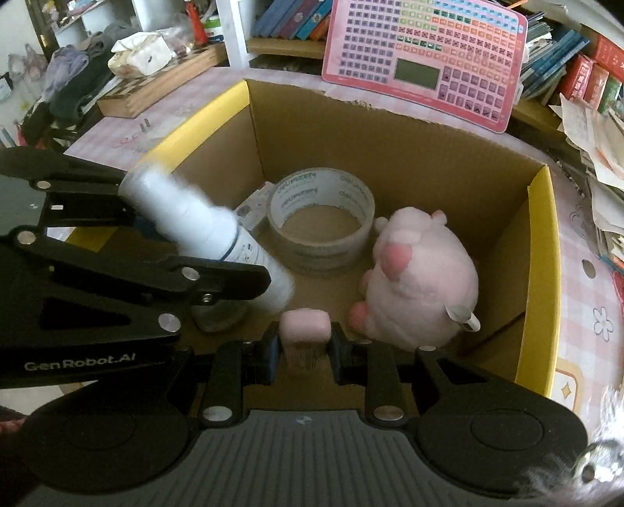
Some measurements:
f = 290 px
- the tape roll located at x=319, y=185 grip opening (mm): 80
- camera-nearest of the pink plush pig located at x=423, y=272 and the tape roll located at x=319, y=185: pink plush pig
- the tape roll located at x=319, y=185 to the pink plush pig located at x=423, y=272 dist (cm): 13.8
